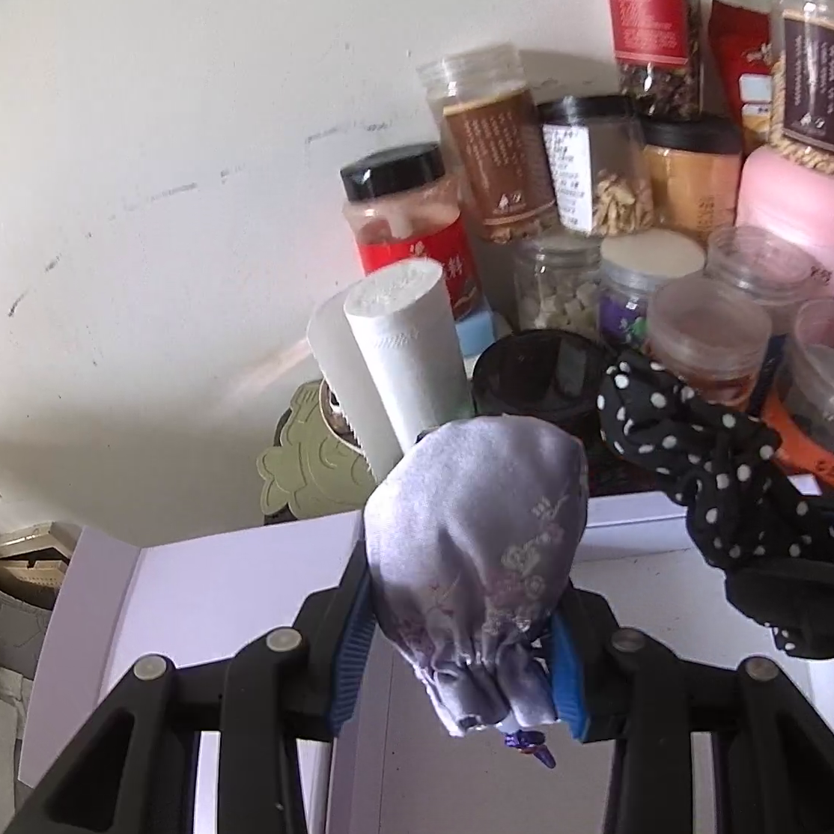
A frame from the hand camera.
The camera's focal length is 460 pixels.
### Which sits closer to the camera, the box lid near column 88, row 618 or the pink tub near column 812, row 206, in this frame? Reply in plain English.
In the depth comparison of the box lid near column 88, row 618 and the pink tub near column 812, row 206, the closer one is the pink tub.

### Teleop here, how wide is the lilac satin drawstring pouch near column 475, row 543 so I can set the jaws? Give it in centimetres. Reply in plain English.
The breadth of the lilac satin drawstring pouch near column 475, row 543 is about 4.3 cm.

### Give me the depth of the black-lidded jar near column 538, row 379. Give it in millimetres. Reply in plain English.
The estimated depth of the black-lidded jar near column 538, row 379 from the camera is 262 mm.

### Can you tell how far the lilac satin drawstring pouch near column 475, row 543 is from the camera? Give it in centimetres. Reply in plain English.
The lilac satin drawstring pouch near column 475, row 543 has a depth from the camera of 8.9 cm.

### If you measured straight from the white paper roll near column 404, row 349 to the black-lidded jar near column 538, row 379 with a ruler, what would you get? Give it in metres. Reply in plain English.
Measured point to point, the white paper roll near column 404, row 349 and the black-lidded jar near column 538, row 379 are 0.080 m apart.

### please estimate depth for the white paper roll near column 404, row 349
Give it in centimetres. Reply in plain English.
The camera is separated from the white paper roll near column 404, row 349 by 23.6 cm.

